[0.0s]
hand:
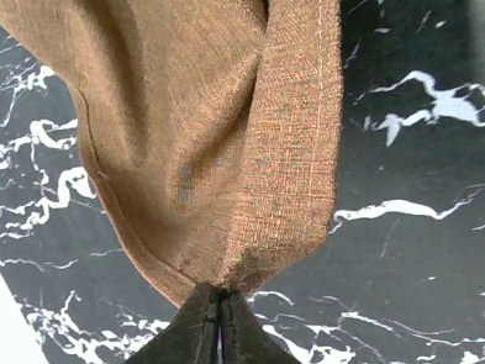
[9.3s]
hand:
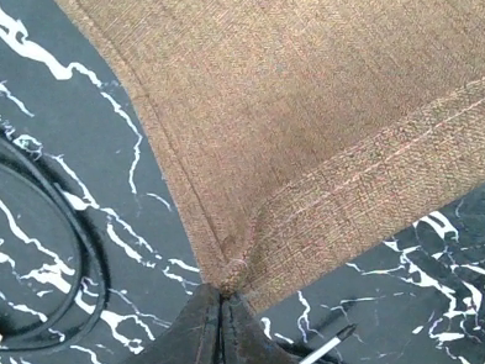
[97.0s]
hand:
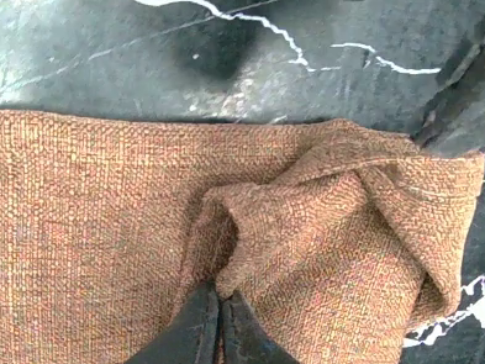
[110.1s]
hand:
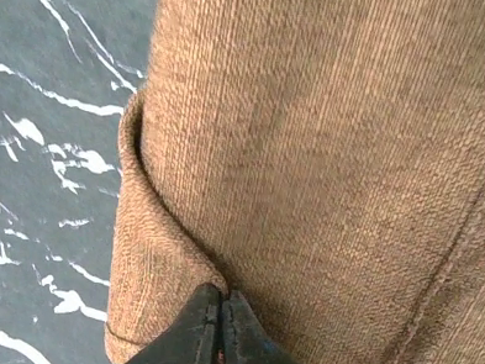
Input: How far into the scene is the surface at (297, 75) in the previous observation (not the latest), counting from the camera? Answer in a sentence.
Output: I'd estimate 149 millimeters.
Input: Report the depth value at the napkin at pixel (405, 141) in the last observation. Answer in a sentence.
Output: Its depth is about 123 millimeters.
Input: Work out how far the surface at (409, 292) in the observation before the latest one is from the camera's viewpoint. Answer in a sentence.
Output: I'd estimate 156 millimeters.
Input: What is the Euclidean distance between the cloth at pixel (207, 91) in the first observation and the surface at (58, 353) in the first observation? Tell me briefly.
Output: About 403 millimeters apart.
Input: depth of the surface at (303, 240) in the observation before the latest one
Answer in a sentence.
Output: Its depth is about 144 millimeters.
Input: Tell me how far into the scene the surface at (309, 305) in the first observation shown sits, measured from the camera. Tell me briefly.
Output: Close to 290 millimeters.
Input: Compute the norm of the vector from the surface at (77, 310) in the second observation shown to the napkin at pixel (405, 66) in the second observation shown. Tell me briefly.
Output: Around 238 millimeters.
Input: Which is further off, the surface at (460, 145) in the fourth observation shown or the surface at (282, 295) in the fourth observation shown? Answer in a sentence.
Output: The surface at (282, 295) in the fourth observation shown lies farther out.
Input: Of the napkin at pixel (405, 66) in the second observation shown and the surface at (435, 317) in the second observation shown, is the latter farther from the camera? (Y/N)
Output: Y.
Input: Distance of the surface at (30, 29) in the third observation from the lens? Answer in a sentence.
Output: The depth is 127 millimeters.
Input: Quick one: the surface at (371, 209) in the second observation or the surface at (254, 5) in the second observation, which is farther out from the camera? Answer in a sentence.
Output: That's the surface at (254, 5) in the second observation.
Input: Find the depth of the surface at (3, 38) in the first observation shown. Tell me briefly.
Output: Close to 356 millimeters.
